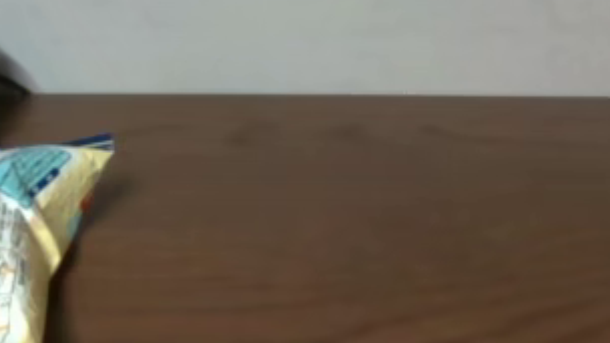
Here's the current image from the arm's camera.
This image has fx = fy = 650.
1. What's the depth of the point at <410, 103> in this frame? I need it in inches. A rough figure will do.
24 in
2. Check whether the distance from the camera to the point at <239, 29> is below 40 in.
yep
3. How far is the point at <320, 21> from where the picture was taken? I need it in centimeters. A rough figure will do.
59 cm
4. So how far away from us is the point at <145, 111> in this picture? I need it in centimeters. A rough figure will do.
57 cm
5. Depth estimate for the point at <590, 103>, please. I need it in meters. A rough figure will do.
0.63 m
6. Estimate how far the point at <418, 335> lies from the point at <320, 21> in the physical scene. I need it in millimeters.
334 mm
